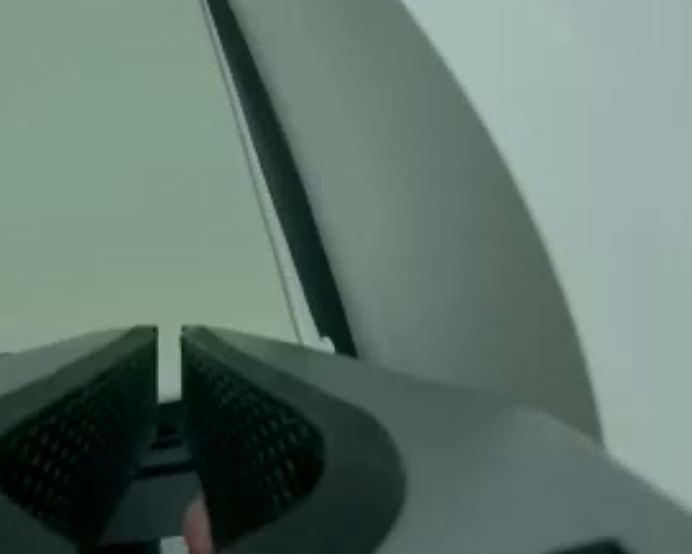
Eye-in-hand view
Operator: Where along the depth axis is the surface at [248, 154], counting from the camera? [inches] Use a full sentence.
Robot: The camera is separated from the surface at [248, 154] by 14.4 in.
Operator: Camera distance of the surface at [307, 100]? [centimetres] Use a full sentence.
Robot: The surface at [307, 100] lies at roughly 32.9 cm from the camera.
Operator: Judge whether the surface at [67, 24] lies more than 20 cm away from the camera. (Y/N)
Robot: Y
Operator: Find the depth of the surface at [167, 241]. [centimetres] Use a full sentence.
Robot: The range from the camera to the surface at [167, 241] is 32.0 cm.
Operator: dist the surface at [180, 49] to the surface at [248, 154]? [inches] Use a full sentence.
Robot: The direct distance between the surface at [180, 49] and the surface at [248, 154] works out to 6.2 in.
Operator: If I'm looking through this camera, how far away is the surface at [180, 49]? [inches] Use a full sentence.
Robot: The z-distance from the camera to the surface at [180, 49] is 14.0 in.
